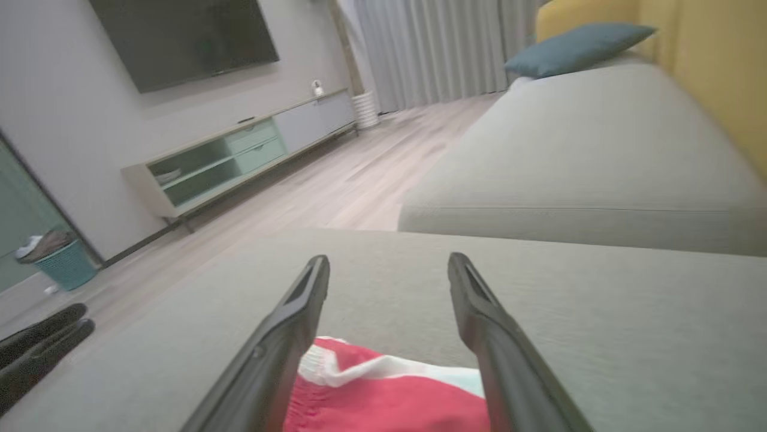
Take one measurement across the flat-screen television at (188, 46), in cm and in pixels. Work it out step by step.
Physical size ≈ 118.7 cm
Endpoints: (114, 46), (274, 46)
Apparent size = 274 - 114 = 160 px
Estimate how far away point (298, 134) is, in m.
2.562
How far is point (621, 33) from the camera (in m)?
1.151
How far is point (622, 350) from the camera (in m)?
0.188
